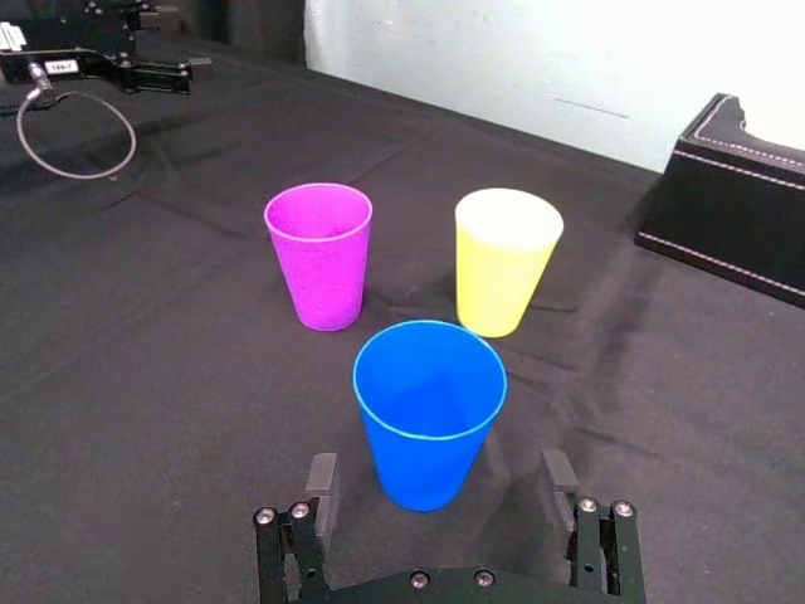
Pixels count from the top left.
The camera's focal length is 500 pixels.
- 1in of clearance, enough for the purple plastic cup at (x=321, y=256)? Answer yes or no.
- no
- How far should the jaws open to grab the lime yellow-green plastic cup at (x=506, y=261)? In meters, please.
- 0.056m
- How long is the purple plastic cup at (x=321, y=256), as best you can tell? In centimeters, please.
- 9.6cm
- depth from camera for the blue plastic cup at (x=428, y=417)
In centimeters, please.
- 26.8cm
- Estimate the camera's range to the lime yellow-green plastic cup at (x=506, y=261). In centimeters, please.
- 27.9cm
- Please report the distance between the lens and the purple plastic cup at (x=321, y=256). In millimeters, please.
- 279mm
